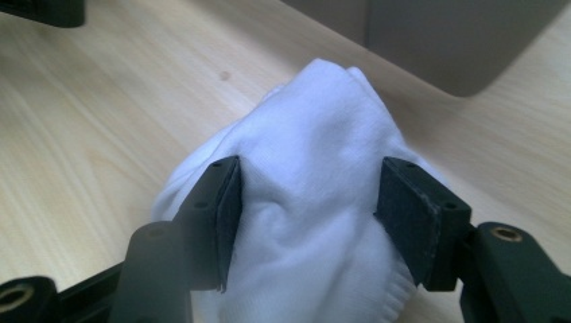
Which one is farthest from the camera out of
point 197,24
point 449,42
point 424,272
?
point 197,24

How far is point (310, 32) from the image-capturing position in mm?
158

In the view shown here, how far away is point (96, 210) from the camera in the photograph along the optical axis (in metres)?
0.143

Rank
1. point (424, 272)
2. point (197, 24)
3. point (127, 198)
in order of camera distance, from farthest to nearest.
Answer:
point (197, 24), point (127, 198), point (424, 272)

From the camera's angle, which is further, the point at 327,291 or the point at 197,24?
the point at 197,24

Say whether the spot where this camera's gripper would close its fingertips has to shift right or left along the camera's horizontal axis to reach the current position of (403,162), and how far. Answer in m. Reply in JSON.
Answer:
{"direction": "right", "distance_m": 0.025}

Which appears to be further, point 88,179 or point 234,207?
point 88,179

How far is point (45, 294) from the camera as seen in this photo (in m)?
0.051

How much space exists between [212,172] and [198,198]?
1.3cm

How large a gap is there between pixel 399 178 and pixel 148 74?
0.152 m

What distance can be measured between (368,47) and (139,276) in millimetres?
137

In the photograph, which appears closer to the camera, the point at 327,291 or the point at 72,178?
the point at 327,291

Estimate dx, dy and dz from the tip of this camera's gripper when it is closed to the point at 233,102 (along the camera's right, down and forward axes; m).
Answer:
(-0.035, -0.037, 0.039)

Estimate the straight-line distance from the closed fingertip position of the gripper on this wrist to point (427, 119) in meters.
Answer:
0.063

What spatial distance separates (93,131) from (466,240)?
0.585 ft

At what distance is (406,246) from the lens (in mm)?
77

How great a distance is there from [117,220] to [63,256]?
0.030 m

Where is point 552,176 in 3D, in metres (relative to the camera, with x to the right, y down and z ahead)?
(0.104, 0.006, 0.113)

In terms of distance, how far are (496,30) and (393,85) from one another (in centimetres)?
5.0

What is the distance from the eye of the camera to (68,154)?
0.158 m

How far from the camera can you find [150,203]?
139 millimetres

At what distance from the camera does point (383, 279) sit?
0.085m

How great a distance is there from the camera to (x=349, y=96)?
0.087 meters

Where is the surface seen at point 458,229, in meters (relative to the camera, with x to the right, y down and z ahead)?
(0.039, 0.015, 0.066)

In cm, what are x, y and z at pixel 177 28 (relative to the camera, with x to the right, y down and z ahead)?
(-6.6, -8.1, 17.8)

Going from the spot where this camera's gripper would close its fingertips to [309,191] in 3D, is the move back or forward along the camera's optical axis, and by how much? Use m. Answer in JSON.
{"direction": "back", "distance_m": 0.030}

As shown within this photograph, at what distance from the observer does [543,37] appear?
134 mm
